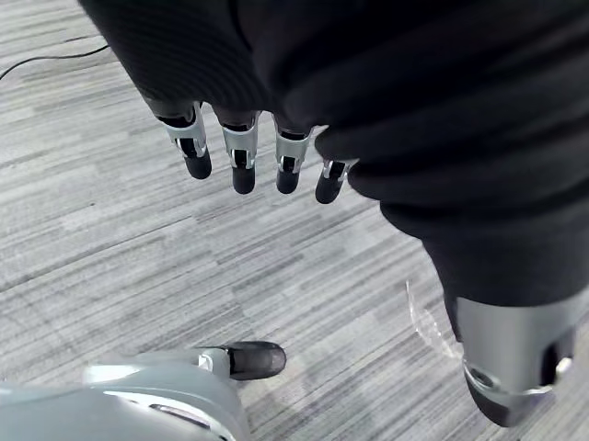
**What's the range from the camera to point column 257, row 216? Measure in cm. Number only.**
65.0

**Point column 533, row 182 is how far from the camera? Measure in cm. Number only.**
10.1

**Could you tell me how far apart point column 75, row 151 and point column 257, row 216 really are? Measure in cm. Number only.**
45.2

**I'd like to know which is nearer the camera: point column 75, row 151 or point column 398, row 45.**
point column 398, row 45

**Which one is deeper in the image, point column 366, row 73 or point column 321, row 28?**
point column 366, row 73

